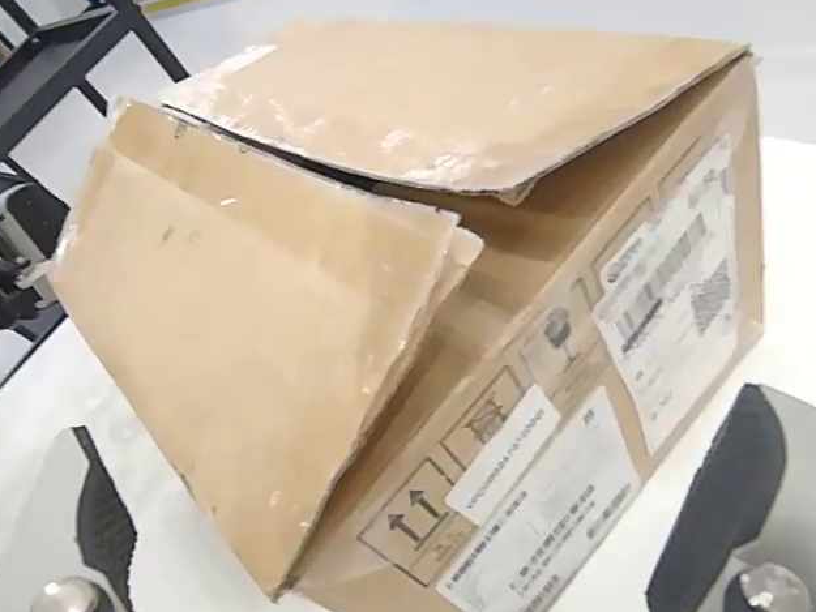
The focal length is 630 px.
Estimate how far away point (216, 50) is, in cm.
277.8
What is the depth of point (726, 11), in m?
1.46
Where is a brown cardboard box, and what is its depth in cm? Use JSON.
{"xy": [413, 329], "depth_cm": 17.2}
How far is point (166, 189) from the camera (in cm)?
29.7
